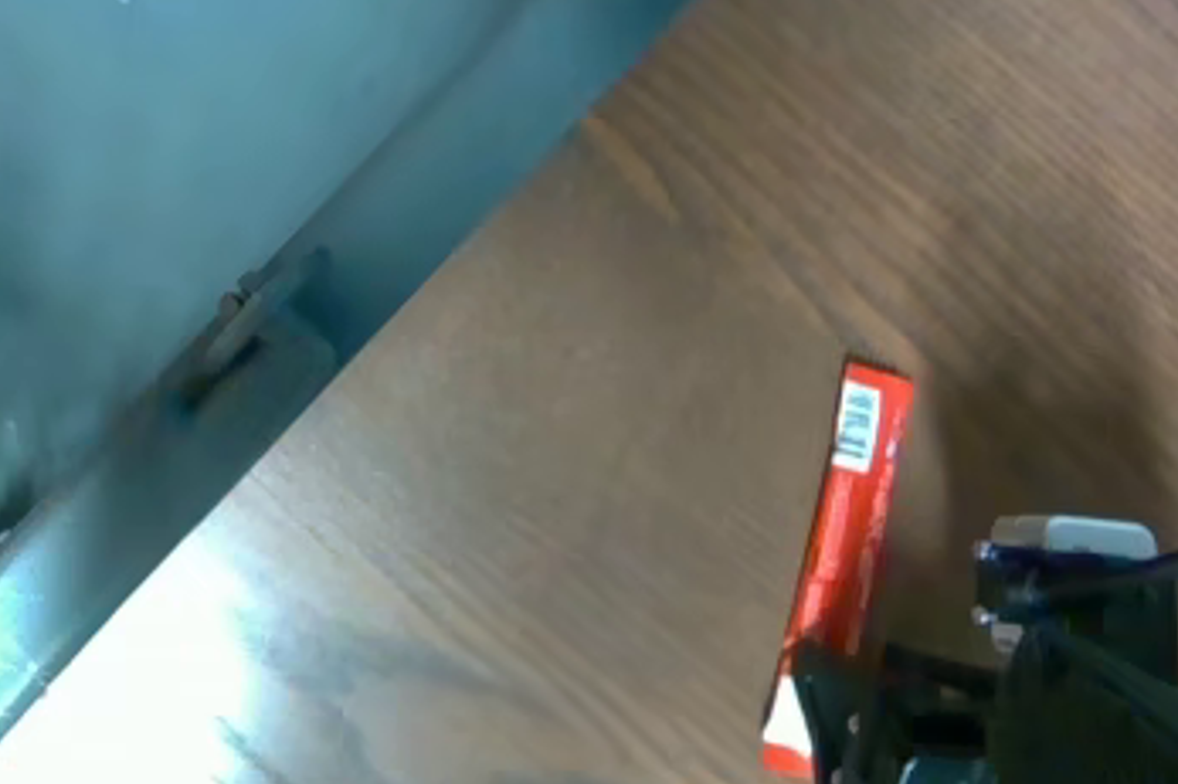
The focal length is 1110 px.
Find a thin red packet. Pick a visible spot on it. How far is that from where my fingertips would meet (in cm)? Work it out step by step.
Where the fingertips would meet: at (448, 687), depth ≈ 9.5 cm
Thin red packet: at (833, 602), depth ≈ 42.7 cm
Forward = object depth - fingertip depth = 42.7 - 9.5 = 33.2 cm
Right of the fingertips ≈ 14.6 cm
Down from the fingertips ≈ 8.5 cm
Total distance = sqrt(forward^2 + right^2 + down^2) = sqrt(33.2^2 + 14.6^2 + 8.5^2) = 37.3 cm
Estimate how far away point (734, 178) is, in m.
0.440
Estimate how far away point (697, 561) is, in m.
0.426
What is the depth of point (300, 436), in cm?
41.6
